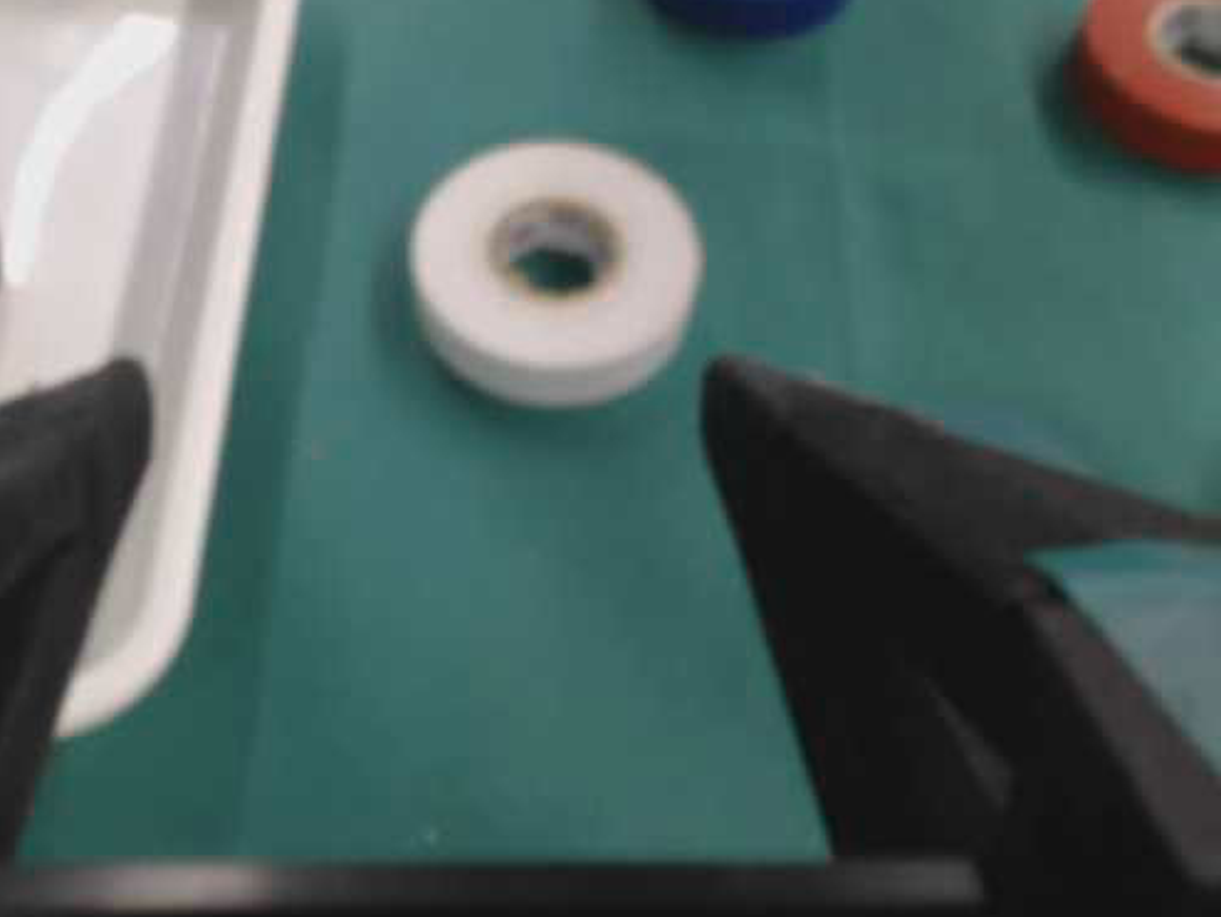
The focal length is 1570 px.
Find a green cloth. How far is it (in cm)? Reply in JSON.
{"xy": [1153, 594], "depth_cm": 9.5}
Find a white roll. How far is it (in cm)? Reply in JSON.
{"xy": [582, 339], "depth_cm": 40.2}
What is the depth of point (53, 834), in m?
0.35
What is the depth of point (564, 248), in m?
0.44
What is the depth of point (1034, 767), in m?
0.09
